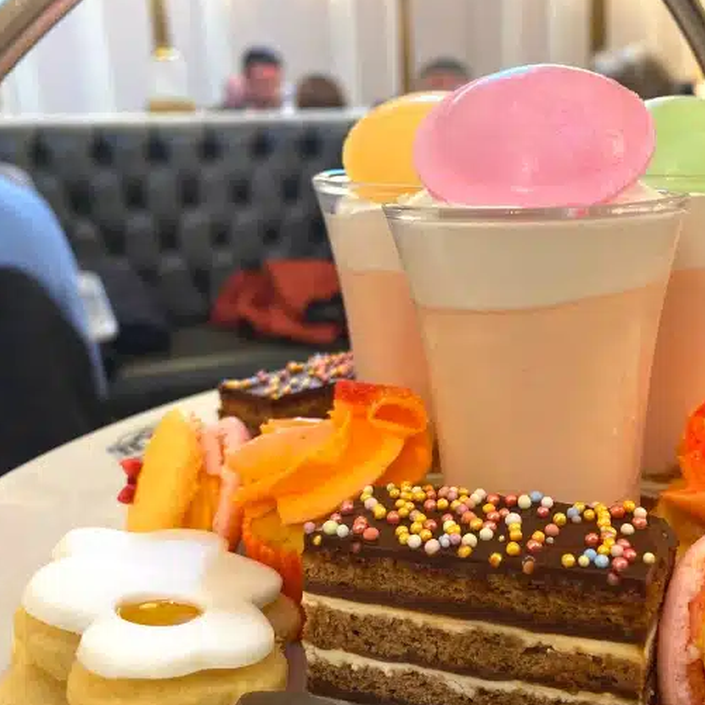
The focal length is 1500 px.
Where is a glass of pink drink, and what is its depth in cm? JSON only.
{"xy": [541, 339], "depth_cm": 23.1}
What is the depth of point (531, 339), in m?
0.231
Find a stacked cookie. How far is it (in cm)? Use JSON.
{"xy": [144, 656], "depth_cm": 21.2}
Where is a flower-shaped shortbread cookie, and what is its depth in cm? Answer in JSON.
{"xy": [161, 584], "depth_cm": 23.3}
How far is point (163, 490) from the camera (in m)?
0.261
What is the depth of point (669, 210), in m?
0.227
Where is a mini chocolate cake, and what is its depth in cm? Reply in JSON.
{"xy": [491, 615], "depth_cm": 21.5}
